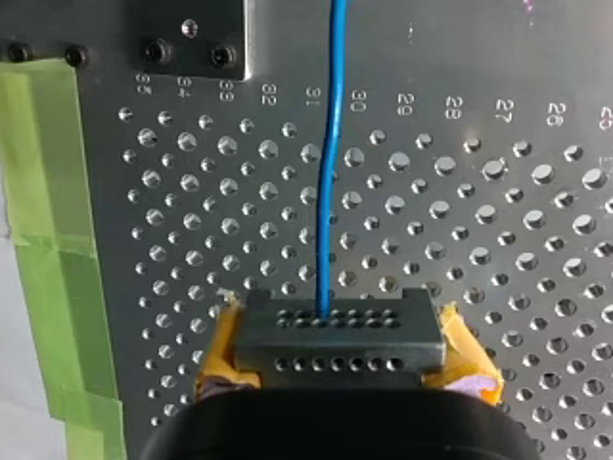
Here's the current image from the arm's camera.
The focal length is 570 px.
Roughly how much farther back than pixel (585, 211) is pixel (29, 125)?
A. 2.5 cm B. 5.2 cm C. 1.2 cm D. 0.6 cm
Answer: B
What's the z-distance of pixel (173, 338) from the camera?
A. 17.1 cm B. 31.9 cm
Answer: B
From the camera's viewpoint, is pixel (33, 242) closer in than pixel (554, 276)?
A. No B. Yes
Answer: A
What distance separates pixel (516, 161) from pixel (585, 211)?
A. 0.7 cm B. 3.6 cm C. 2.1 cm D. 1.2 cm
Answer: B
I want to know how far pixel (516, 161) is from the camera.
A. 24.0 cm B. 50.7 cm
Answer: A
